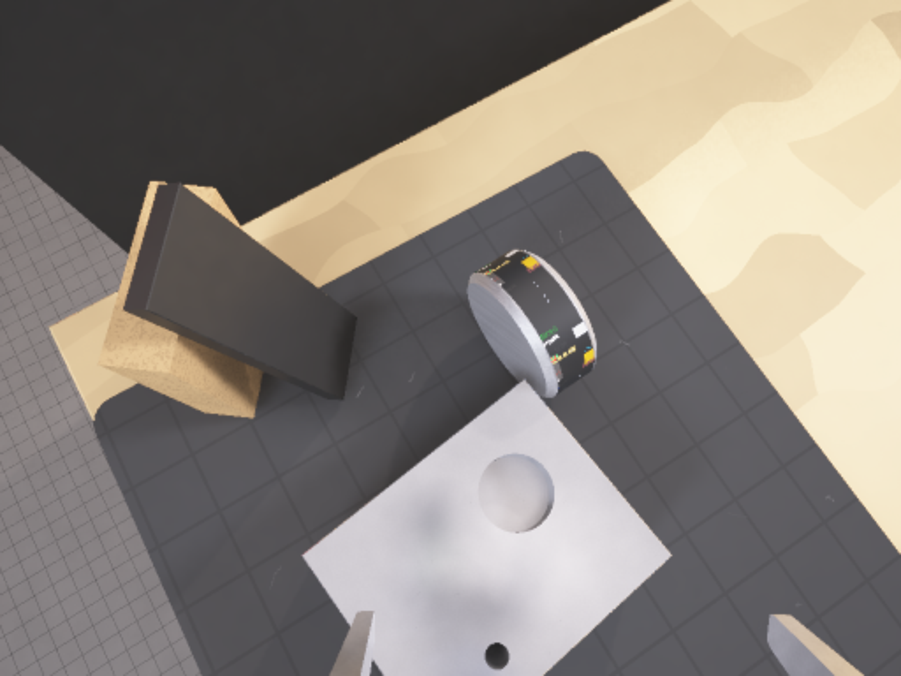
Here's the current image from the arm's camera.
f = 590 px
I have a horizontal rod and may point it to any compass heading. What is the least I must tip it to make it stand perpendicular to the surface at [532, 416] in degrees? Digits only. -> 90
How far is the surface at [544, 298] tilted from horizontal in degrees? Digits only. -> 0
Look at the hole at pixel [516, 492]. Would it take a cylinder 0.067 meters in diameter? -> no
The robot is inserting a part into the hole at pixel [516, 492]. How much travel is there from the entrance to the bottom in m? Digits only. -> 0.015
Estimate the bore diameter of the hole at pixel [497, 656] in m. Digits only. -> 0.012
